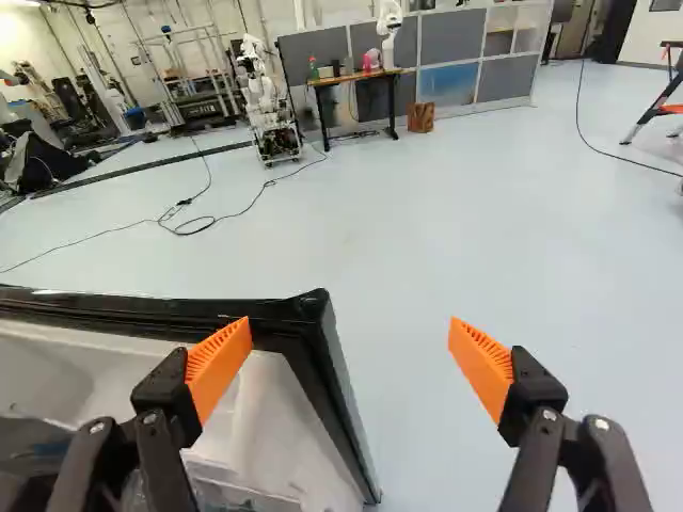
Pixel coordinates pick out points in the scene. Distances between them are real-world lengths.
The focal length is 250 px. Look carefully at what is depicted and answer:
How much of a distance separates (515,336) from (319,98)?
3.336 metres

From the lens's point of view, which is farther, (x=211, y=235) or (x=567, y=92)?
(x=567, y=92)

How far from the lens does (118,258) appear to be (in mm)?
1855

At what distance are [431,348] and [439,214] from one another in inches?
42.43

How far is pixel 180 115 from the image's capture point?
5.049m

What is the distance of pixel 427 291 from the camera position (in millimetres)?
1257

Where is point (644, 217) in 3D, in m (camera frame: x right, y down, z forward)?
(1.804, -0.320, 1.521)

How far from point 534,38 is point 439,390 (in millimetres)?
4466

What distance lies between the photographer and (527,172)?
2.129 m

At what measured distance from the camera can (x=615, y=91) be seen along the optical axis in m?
3.953

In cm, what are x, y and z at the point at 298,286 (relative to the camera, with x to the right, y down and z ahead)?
(-29.6, 10.0, 138.1)

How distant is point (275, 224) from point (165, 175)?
2481 millimetres

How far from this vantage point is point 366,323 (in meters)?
1.144

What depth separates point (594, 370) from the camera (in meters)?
0.889

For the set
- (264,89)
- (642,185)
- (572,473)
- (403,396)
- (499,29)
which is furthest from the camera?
(499,29)

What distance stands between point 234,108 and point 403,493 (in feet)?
20.788

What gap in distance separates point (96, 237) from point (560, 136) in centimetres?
464.1

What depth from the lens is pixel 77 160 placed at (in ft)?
13.084

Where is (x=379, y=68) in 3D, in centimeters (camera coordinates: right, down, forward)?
(31.4, -237.0, 298.2)

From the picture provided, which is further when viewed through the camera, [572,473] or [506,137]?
[506,137]

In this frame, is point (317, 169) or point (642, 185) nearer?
point (642, 185)

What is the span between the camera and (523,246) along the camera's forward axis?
1.432m

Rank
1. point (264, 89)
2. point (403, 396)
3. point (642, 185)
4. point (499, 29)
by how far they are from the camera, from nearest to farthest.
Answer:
point (403, 396) < point (642, 185) < point (264, 89) < point (499, 29)
